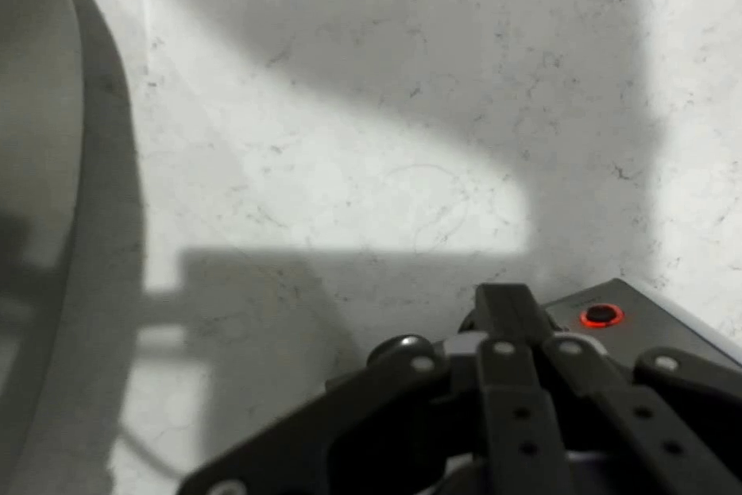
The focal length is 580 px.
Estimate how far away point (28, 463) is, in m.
0.25
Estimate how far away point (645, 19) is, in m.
0.23
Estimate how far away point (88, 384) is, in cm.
24.1
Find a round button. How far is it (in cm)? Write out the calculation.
Location: (601, 315)
Edges: (581, 315), (623, 315)
Size in pixels = 623 - 581 = 42 px
Actual size ≈ 1.5 cm
Depth = focal length · actual size / size in pixels = 580 · 1.5 / 42 = 20.7 cm
